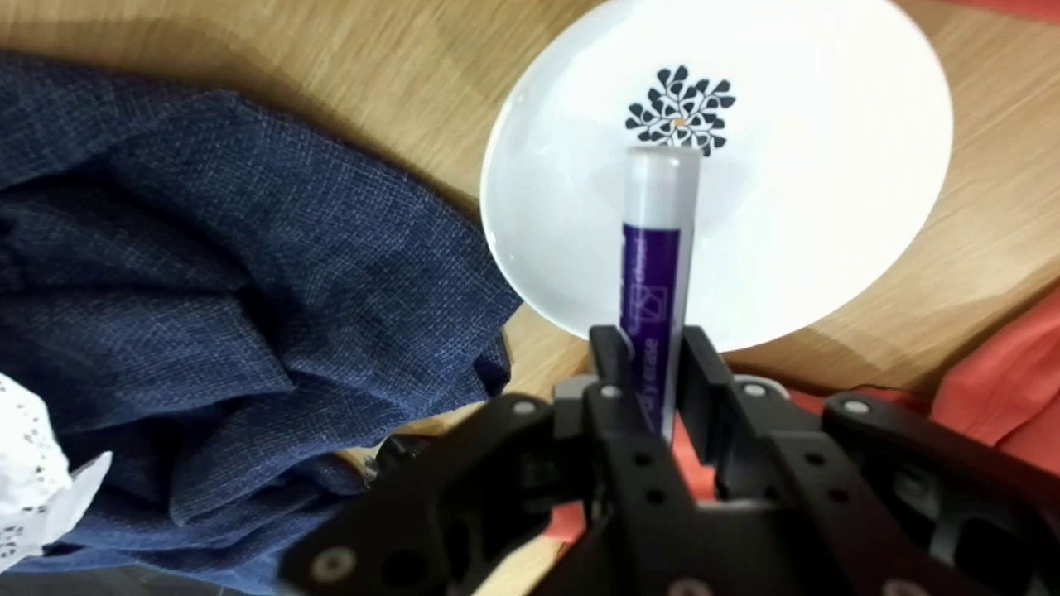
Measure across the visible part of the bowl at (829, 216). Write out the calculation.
Actual size ≈ 15.0 cm
Opposite edges: (481, 176), (945, 176)
Size in the image = 945 - 481 = 464 px
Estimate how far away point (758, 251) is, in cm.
26.5
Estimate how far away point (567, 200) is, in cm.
24.6
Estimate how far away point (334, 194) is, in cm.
26.1
